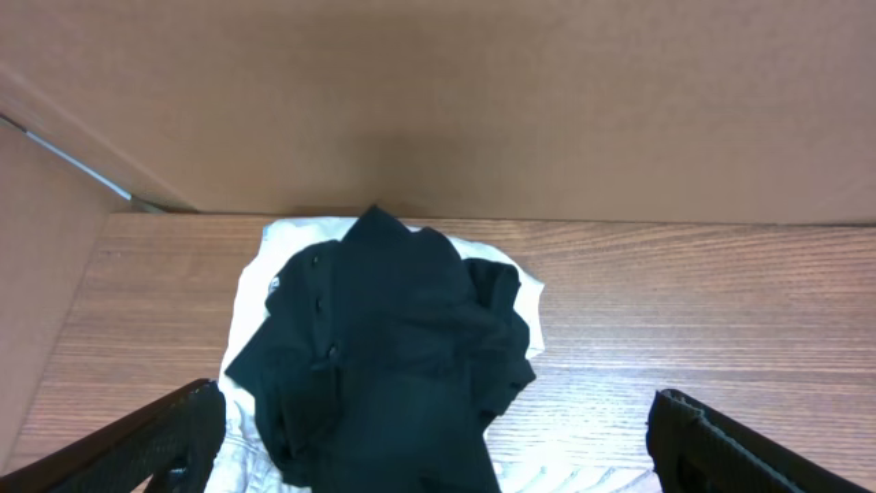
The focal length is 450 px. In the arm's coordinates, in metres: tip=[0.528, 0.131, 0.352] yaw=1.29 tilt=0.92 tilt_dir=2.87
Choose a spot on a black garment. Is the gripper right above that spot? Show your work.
Black garment: at (381, 367)
Where the gripper would land: (442, 447)
Offset right in the picture ≈ -0.043 m
Offset up in the picture ≈ 0.051 m
Picture right, in the arm's axes = (cos(yaw), sin(yaw)) = (cos(1.29), sin(1.29)) = (0.277, 0.961)
Picture up, in the arm's axes = (-sin(yaw), cos(yaw)) = (-0.961, 0.277)
Move = offset right × picture right + offset up × picture up = -0.043 × (0.277, 0.961) + 0.051 × (-0.961, 0.277) = (-0.061, -0.027) m
Target = tip + move = (0.528, 0.131) + (-0.061, -0.027) = (0.467, 0.104) m
Distance to move = √((-0.061)² + (-0.027)²) = 0.067 m
Lined up (within 0.02 m)? 0.067 ≥ 0.02, so no
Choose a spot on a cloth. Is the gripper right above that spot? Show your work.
Cloth: at (244, 471)
Where the gripper would land: (442, 447)
Offset right in the picture ≈ -0.148 m
Offset up in the picture ≈ -0.017 m
Picture right, in the arm's axes = (cos(yaw), sin(yaw)) = (cos(1.29), sin(1.29)) = (0.277, 0.961)
Picture up, in the arm's axes = (-sin(yaw), cos(yaw)) = (-0.961, 0.277)
Move = offset right × picture right + offset up × picture up = -0.148 × (0.277, 0.961) + (-0.017) × (-0.961, 0.277) = (-0.025, -0.147) m
Target = tip + move = (0.528, 0.131) + (-0.025, -0.147) = (0.503, -0.016) m
Distance to move = √((-0.025)² + (-0.147)²) = 0.149 m
Lined up (within 0.02 m)? 0.149 ≥ 0.02, so no
